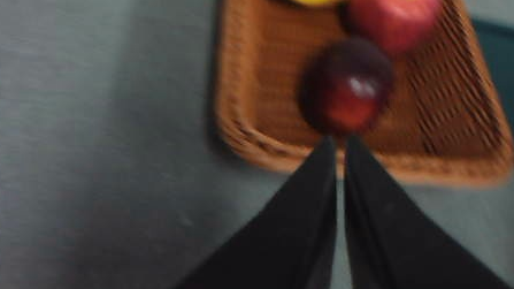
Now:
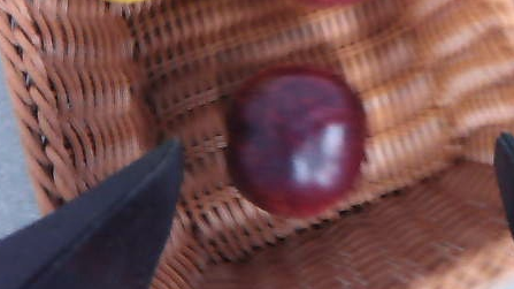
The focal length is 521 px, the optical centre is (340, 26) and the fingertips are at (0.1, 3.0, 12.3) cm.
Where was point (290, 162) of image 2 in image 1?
[349, 79]
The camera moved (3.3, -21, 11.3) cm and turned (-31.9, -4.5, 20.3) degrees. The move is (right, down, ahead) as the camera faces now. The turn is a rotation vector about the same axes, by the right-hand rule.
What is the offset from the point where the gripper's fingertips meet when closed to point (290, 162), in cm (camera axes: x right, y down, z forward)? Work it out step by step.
Same point in image 1: (349, 79)
Lens distortion: small
With the camera's turn undone = (349, 79) rotated by (31.9, 4.5, -20.3) degrees = (357, -239)
Shift in y = -239 − 162 = -401 px
Pixels from centre = -239 − 26 = -265 px
Depth = (focal length × move down − pixels from centre × move ahead) ÷ shift = (521 × (-21) − (-265) × 11.3) ÷ (-401) = (-10941 − (-2994.5)) ÷ (-401) = -7946.5 ÷ (-401) = 19.8 cm
Right of the camera = (x − centre x) × depth ÷ focal length = (290 − 340) × 19.8 ÷ 521 = -1.9 cm
Down from the camera = (y − centre y) × depth ÷ focal length = (162 − 26) × 19.8 ÷ 521 = 5.2 cm
From the fingertips = (right, down, depth) − fingertips = (-1.9, 5.2, 19.8) − (0.1, 3.0, 12.3) = (-2.0, 2.2, 7.5) cm
Between the fingers? no
